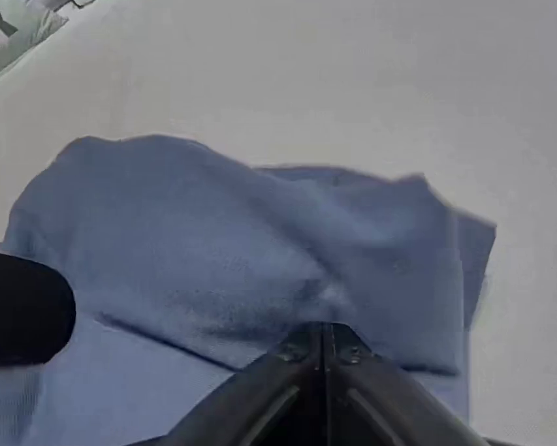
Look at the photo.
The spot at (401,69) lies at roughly 252 millimetres from the camera.
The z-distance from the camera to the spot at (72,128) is 328 millimetres.
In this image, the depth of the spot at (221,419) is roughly 73 millimetres.
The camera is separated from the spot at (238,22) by 384 millimetres.
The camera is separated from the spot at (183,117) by 283 millimetres.
